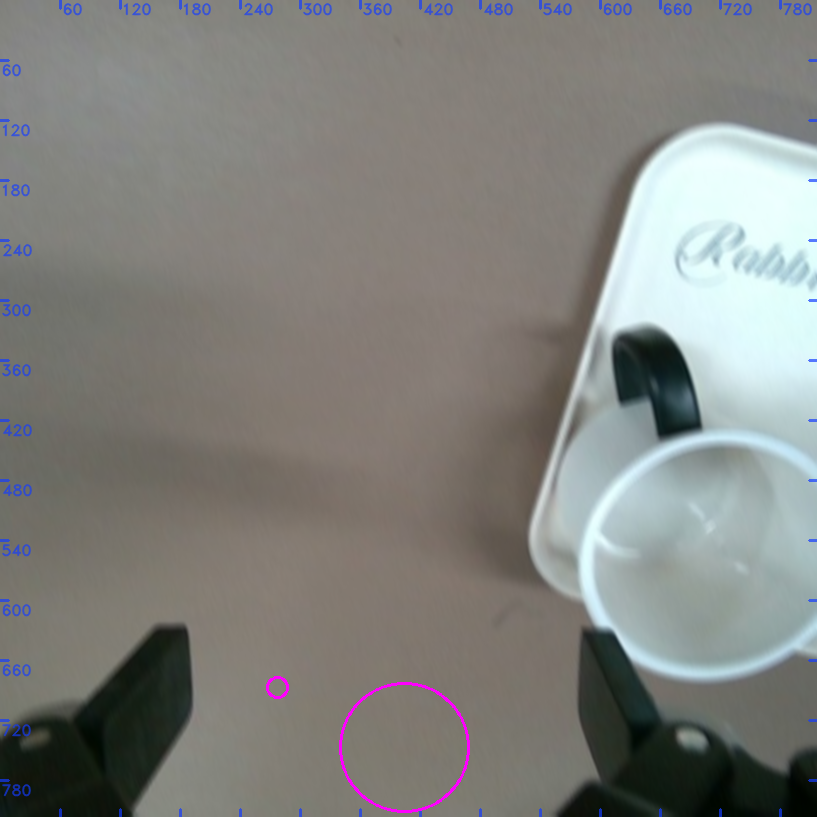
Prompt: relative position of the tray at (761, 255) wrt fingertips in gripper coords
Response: right 6.2 in, up 4.8 in, forward 5.4 in

